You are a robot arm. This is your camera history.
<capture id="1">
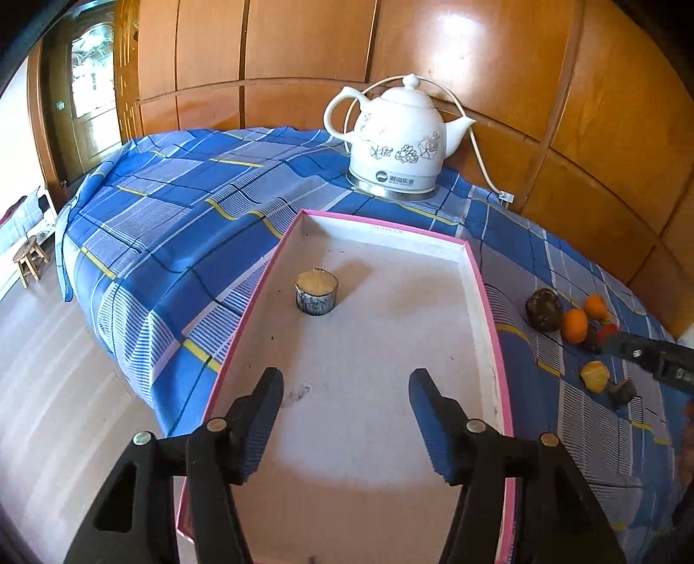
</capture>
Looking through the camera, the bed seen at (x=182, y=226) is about 26.9 centimetres away.
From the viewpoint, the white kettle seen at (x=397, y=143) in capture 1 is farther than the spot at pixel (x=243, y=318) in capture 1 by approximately 14.4 centimetres.
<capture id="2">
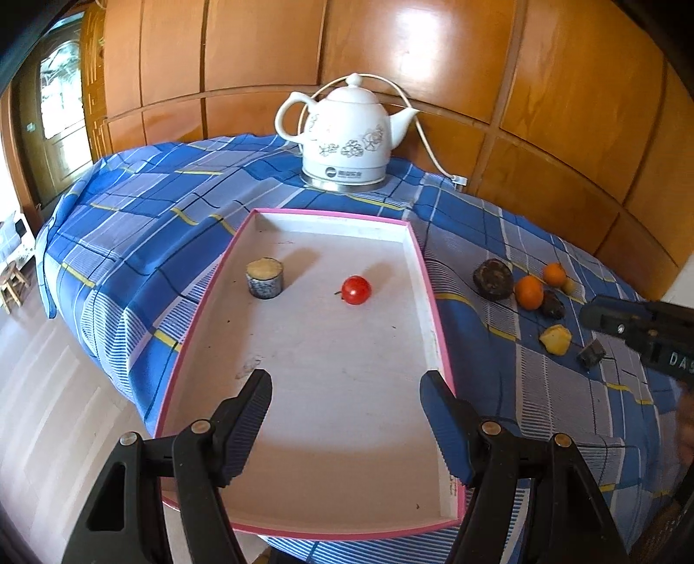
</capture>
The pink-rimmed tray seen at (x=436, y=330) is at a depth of 20.1 centimetres.
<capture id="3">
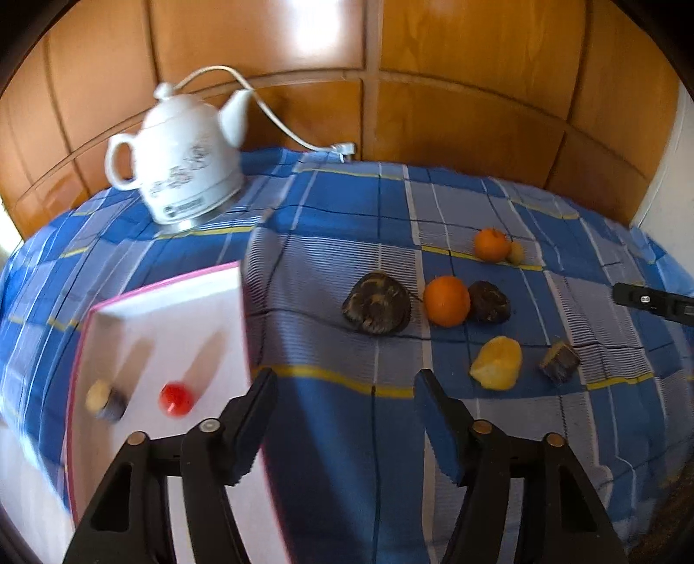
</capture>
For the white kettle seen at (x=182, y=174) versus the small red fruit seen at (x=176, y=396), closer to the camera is the small red fruit.
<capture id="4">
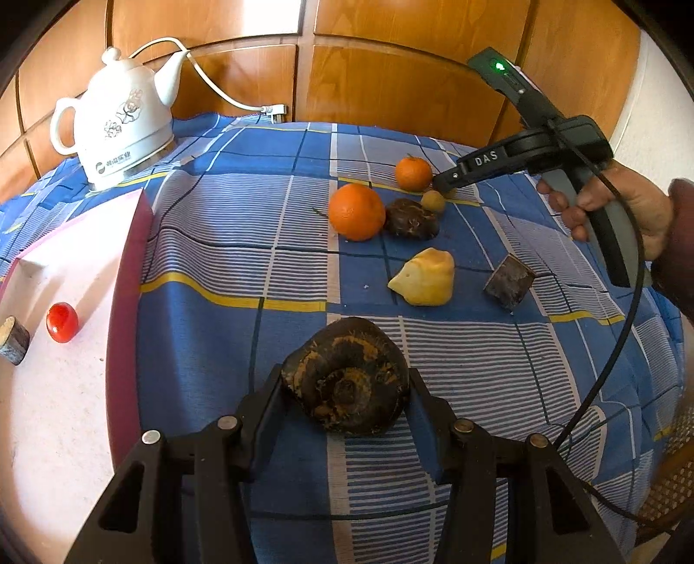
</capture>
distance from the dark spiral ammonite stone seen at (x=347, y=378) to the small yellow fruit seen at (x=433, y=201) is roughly 19.1 centimetres
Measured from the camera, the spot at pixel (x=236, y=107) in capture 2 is 53.8 centimetres away.
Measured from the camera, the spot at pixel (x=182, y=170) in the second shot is 45.4 centimetres away.
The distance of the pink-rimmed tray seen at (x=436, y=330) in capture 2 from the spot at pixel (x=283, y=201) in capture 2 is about 29.0 centimetres.
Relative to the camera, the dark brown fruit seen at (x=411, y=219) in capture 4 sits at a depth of 18.6 centimetres.
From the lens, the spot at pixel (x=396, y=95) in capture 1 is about 29.8 centimetres away.
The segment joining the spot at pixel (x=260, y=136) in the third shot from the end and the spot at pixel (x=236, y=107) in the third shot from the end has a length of 12.0 centimetres.
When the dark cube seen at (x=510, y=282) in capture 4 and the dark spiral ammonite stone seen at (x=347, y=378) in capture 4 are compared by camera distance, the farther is the dark cube.
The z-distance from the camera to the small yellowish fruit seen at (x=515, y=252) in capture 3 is 25.8 centimetres.
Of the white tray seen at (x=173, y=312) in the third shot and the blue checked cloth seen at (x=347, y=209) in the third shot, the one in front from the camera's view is the white tray.
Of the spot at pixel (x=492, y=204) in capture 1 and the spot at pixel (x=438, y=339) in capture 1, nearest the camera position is the spot at pixel (x=438, y=339) in capture 1.
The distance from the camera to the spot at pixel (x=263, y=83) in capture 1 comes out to 50.8 centimetres.
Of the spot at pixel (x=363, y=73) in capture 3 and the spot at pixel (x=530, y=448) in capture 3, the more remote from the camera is the spot at pixel (x=363, y=73) in capture 3.
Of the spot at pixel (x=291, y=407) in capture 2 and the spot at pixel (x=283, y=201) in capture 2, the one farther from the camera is the spot at pixel (x=283, y=201) in capture 2.
